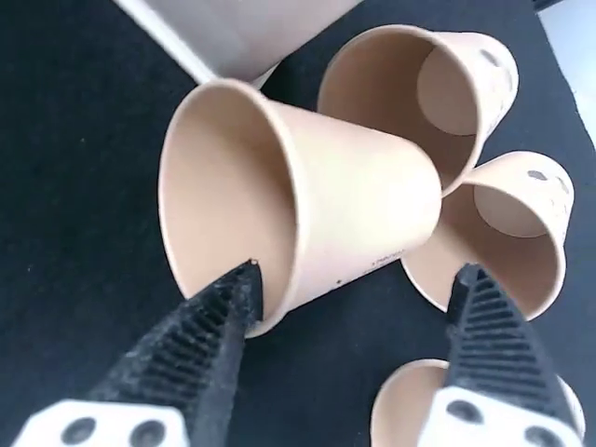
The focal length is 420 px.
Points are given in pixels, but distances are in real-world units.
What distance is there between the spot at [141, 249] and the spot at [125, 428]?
3.3 inches.
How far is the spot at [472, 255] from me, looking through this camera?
9.0 inches.
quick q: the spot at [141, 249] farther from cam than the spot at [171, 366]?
Yes.
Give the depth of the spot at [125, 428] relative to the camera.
2.9 inches.
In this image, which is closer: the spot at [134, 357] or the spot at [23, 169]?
The spot at [134, 357].
